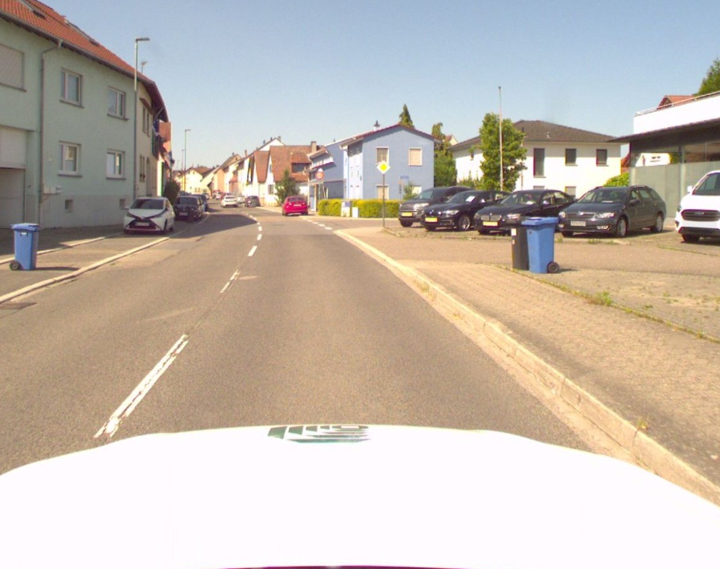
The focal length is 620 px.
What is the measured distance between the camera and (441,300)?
28.8 ft

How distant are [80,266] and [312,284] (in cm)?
606

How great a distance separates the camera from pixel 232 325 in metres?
7.27

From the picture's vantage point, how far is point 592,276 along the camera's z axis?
1011 centimetres

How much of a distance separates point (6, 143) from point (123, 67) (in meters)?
8.32

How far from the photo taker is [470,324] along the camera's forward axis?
7.26m

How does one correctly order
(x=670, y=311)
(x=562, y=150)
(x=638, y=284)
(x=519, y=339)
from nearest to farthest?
(x=519, y=339)
(x=670, y=311)
(x=638, y=284)
(x=562, y=150)

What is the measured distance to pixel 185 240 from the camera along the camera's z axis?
70.7 feet

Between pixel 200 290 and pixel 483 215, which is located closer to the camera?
pixel 200 290

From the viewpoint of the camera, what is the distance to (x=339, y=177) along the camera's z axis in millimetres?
55003

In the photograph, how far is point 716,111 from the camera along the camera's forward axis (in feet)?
70.8

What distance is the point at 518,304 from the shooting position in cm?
785

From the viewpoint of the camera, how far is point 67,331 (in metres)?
7.00

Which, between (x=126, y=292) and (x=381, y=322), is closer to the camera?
(x=381, y=322)

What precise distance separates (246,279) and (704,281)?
23.9 ft

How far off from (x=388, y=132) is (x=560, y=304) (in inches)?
1528

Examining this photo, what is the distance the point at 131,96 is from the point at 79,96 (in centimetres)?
511

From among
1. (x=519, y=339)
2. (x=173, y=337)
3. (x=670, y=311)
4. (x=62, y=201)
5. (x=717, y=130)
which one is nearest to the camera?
(x=519, y=339)

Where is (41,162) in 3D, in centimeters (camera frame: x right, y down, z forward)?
(-1174, -435, 2122)

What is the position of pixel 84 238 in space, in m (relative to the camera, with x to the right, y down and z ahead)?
(-9.27, -1.49, 19.88)

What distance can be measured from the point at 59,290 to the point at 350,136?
46.5 meters

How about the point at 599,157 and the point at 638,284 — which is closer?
the point at 638,284

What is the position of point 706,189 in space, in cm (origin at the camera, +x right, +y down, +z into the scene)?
(905, -255, 1697)
